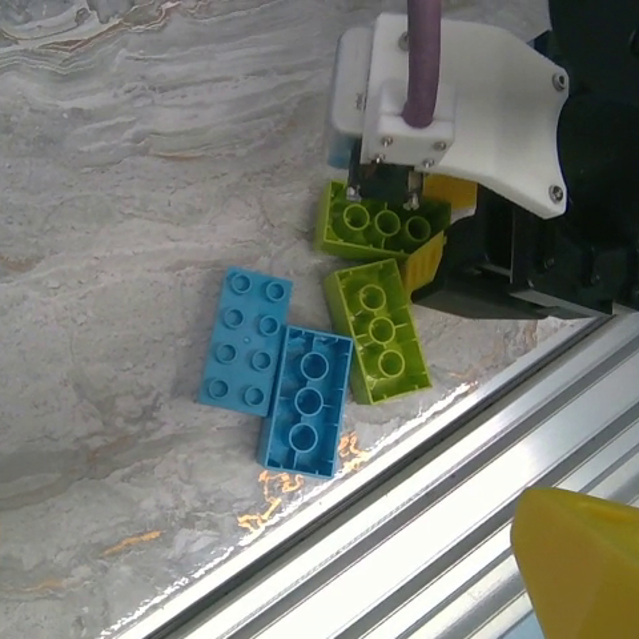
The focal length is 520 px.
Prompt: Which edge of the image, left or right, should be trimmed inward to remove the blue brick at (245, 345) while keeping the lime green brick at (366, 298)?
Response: left

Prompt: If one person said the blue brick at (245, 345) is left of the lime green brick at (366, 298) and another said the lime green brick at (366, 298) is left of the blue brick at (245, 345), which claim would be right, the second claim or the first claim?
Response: the first claim

